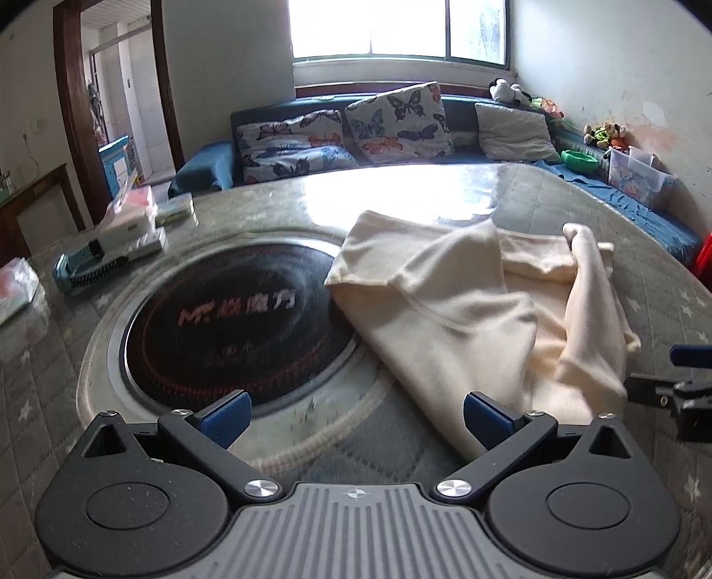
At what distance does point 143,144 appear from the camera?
10.117ft

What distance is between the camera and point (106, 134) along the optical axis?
2.543m

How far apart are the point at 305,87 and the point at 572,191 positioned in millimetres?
2021

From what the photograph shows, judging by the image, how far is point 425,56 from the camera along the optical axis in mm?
2144

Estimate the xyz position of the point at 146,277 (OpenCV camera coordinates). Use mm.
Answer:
(-251, -45, 331)

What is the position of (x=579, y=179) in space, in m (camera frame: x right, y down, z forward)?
(1.304, -0.794, 1.490)

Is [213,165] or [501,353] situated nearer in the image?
[501,353]

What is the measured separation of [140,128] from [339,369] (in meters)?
4.544

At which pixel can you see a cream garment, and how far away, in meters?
(481, 307), 0.230 meters

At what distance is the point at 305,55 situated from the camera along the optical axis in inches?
79.65

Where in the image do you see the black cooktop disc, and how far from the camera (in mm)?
(223, 330), 263 mm

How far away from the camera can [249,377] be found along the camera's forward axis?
22.5 cm

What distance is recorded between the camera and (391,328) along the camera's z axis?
0.229 metres

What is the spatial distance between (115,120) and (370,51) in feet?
10.239

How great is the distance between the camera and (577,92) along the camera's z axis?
1636 mm

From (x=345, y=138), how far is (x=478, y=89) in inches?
51.17

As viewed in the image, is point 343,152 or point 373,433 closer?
point 373,433

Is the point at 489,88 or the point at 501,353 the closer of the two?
the point at 501,353

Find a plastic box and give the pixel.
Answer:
(637, 174)

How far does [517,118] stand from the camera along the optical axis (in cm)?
175.1
